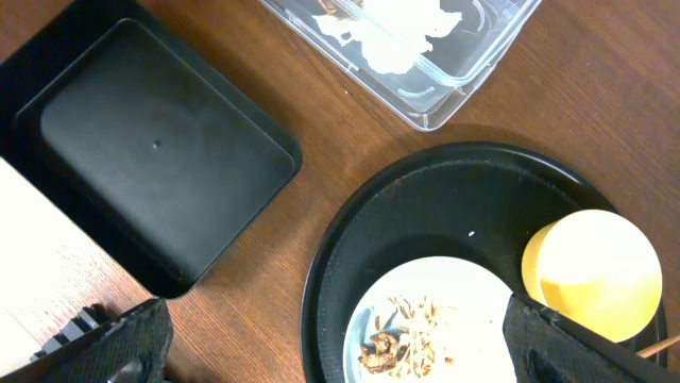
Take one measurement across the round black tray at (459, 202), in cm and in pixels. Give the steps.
Physical span ≈ 31.1 cm
Edges: (303, 304), (572, 172)
Span in the image = √((572 - 303)² + (304 - 172)²) = 300 px
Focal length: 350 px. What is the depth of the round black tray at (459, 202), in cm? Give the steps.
Depth = focal length × physical span / span in the image = 350 × 31.1 / 300 = 36.3 cm
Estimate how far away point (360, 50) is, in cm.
36.9
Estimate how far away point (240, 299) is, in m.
0.339
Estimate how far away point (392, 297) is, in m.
0.340
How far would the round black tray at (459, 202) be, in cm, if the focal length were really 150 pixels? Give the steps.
Depth = focal length × physical span / span in the image = 150 × 31.1 / 300 = 15.6 cm
